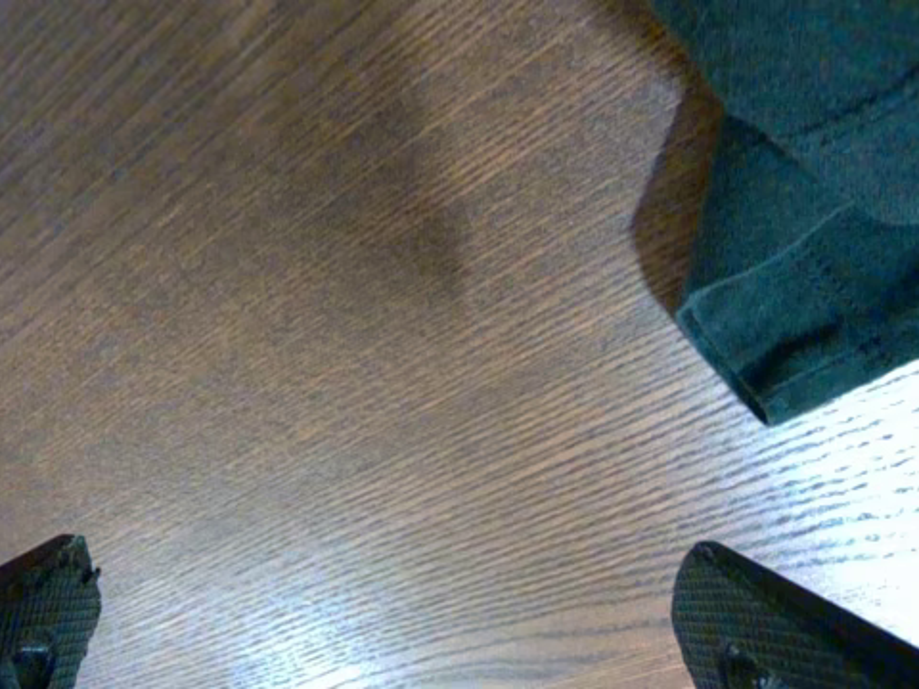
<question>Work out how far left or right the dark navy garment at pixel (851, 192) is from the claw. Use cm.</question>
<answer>right 7.5</answer>
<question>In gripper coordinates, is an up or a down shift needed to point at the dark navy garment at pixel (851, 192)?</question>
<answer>up</answer>
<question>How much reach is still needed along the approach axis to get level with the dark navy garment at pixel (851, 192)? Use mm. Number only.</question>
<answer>29</answer>
